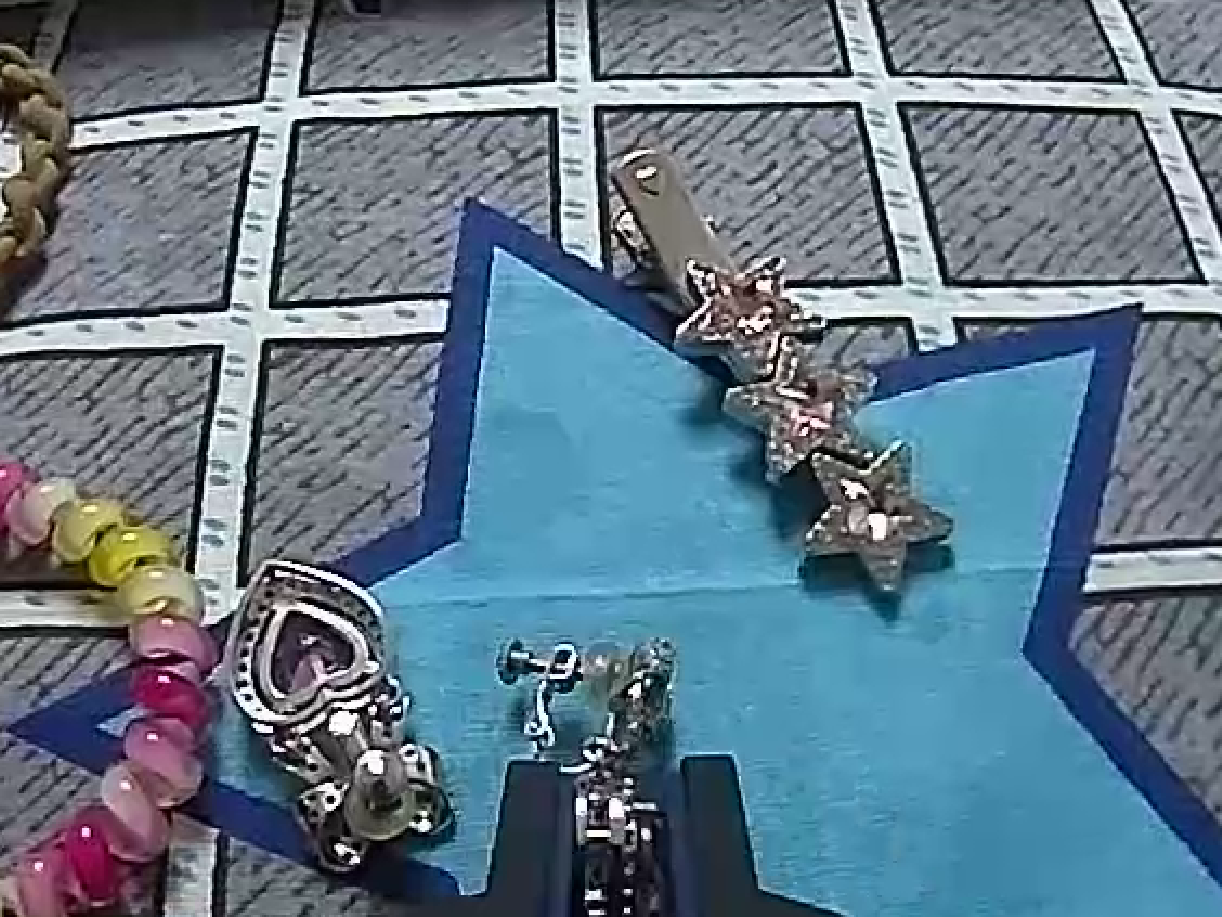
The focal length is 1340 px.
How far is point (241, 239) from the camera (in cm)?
17.2
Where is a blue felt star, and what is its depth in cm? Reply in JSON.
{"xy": [861, 725], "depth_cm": 13.5}
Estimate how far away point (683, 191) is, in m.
0.17
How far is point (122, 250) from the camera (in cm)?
17.2
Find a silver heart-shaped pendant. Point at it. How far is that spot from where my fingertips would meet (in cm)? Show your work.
Where the fingertips would meet: at (616, 840), depth: about 12.9 cm
Silver heart-shaped pendant: at (330, 703), depth: about 13.3 cm
Forward = object depth - fingertip depth = 13.3 - 12.9 = 0.4 cm
Right of the fingertips: about -2.9 cm
Down from the fingertips: about -1.3 cm
Total distance = sqrt(forward^2 + right^2 + down^2) = sqrt(0.4^2 + (-2.9)^2 + (-1.3)^2) = 3.2 cm
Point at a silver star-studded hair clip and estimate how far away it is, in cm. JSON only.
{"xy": [796, 378], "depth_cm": 14.9}
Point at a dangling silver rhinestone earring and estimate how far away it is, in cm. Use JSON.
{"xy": [622, 855], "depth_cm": 12.1}
